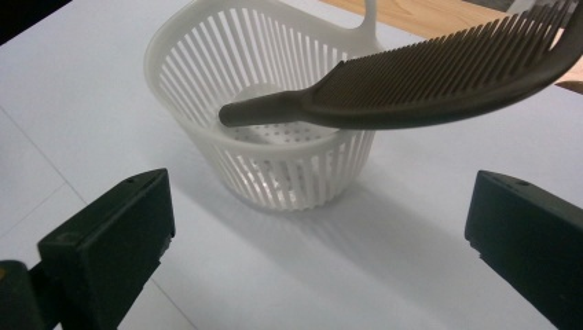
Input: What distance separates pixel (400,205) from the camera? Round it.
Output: 0.20 m.
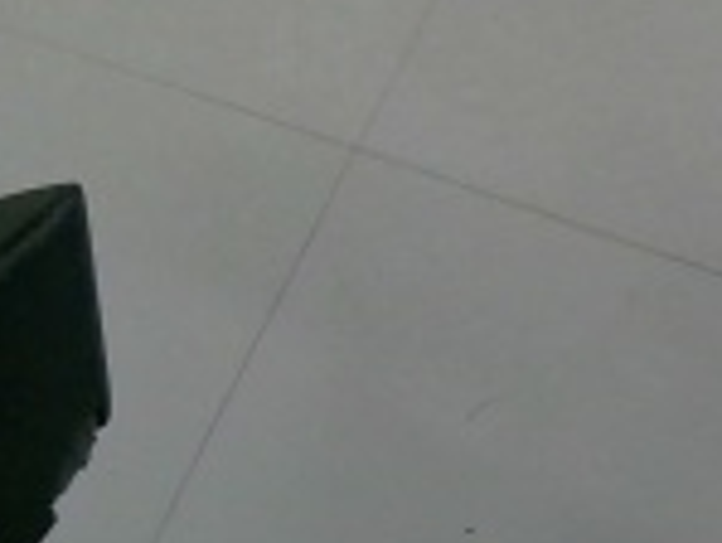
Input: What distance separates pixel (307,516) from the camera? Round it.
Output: 0.19 m.
